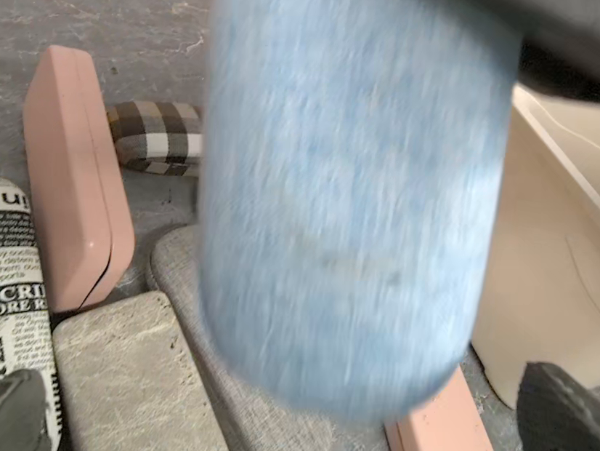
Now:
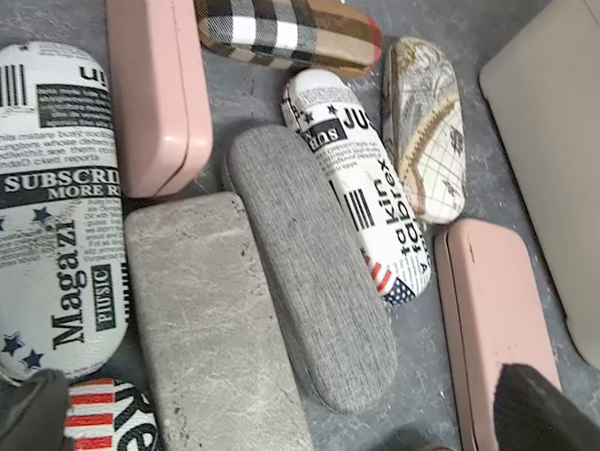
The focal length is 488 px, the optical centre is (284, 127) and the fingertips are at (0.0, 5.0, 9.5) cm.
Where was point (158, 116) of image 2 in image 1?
[81, 231]
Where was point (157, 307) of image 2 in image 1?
[91, 411]
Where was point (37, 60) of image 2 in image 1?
out of view
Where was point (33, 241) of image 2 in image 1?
out of view
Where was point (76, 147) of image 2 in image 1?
[1, 267]
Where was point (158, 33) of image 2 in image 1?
[77, 156]
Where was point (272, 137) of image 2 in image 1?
[191, 236]
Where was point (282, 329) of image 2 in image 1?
[216, 415]
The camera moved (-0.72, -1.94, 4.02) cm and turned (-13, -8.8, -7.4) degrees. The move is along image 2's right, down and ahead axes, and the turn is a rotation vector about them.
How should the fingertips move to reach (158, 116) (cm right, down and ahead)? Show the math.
Match in image 1: (81, 231)
Lens distortion: small, but non-square pixels can throw off triangulation
Depth: about 23.8 cm
Right of the camera = (x - centre x) * depth / focal length = (158 - 284) * 23.8 / 488 = -6.1 cm
Down from the camera = (y - centre y) * depth / focal length = (116 - 127) * 23.8 / 488 = -0.5 cm
Offset = (right, down, depth) - fingertips = (-6.1, -0.5, 23.8) - (0.0, 5.0, 9.5) = (-6.1, -5.5, 14.3) cm
Between the fingers? no
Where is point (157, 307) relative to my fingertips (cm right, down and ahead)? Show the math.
Match in image 1: (91, 411)
Lens distortion: small, but non-square pixels can throw off triangulation
Depth: about 23.3 cm
Right of the camera: about -6.0 cm
Down from the camera: about 8.0 cm
Offset = (right, down, depth) - fingertips = (-6.0, 8.0, 23.3) - (0.0, 5.0, 9.5) = (-6.0, 3.0, 13.8) cm
Between the fingers? no
